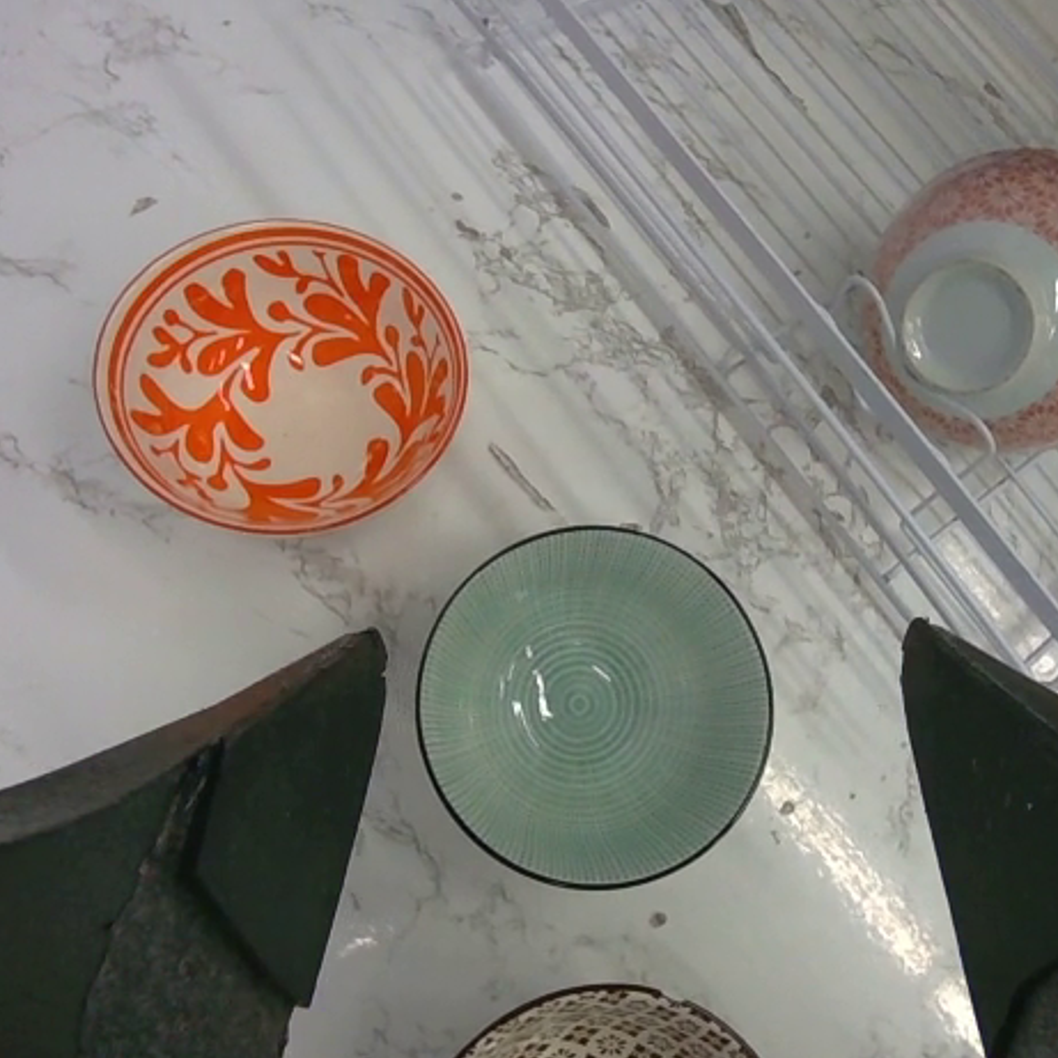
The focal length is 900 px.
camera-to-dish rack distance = 18 inches
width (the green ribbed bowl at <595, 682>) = 4 inches
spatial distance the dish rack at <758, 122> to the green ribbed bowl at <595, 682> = 12 inches
